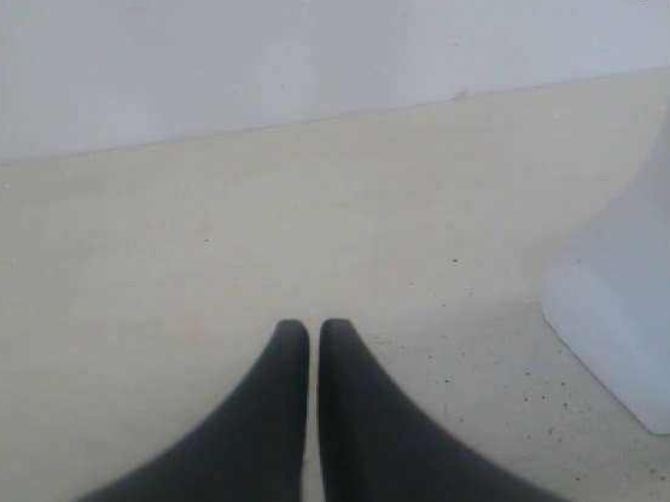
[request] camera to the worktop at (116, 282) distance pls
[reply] ~45.6 centimeters
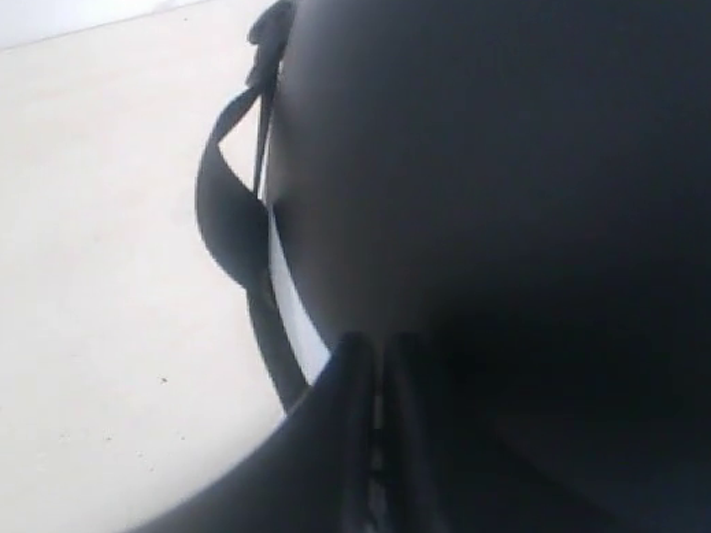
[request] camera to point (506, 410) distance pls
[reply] ~10.6 centimeters
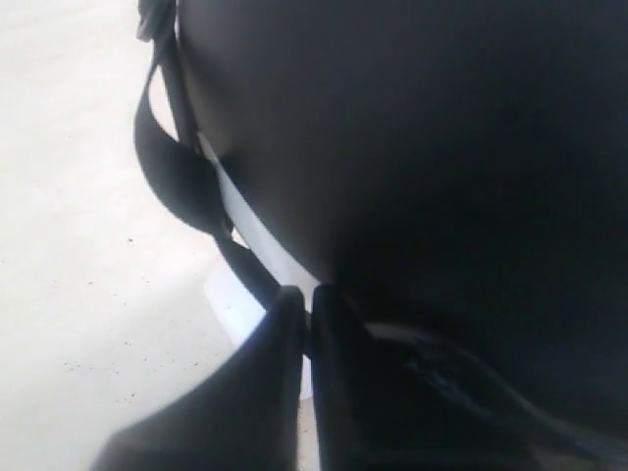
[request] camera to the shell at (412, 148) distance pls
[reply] ~9.2 centimeters
